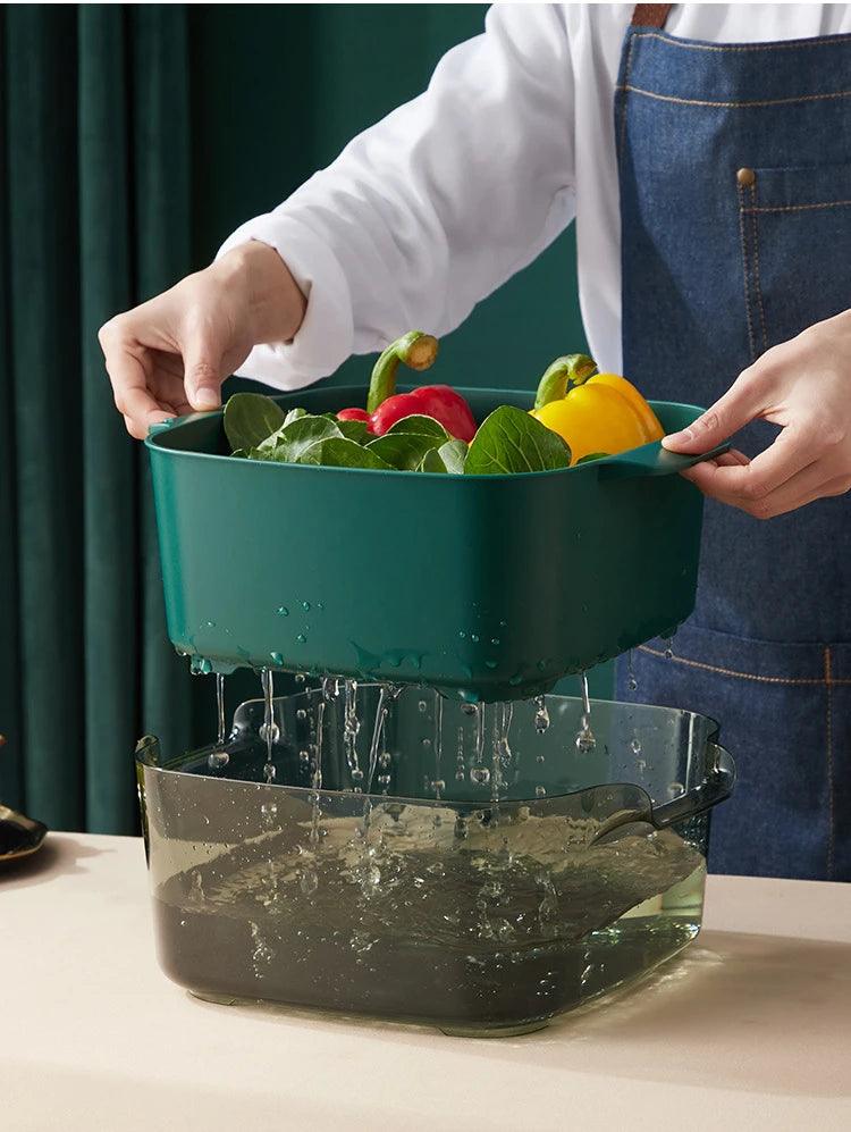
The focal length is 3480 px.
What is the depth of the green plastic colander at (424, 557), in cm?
161.4
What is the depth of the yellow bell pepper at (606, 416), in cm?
171.9
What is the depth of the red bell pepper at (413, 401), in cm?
177.3
